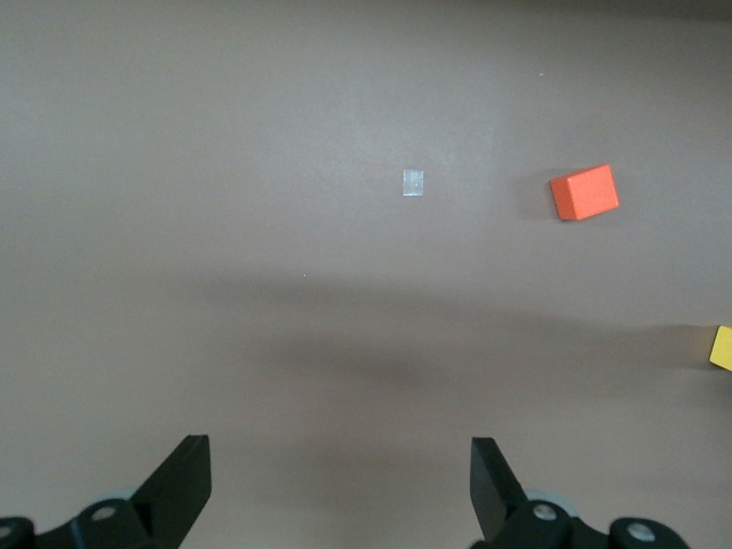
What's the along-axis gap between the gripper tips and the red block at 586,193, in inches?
12.9
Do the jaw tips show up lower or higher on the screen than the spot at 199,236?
lower
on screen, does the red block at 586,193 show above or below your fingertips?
above
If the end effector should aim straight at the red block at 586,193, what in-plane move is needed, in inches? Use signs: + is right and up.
9.6, 5.0
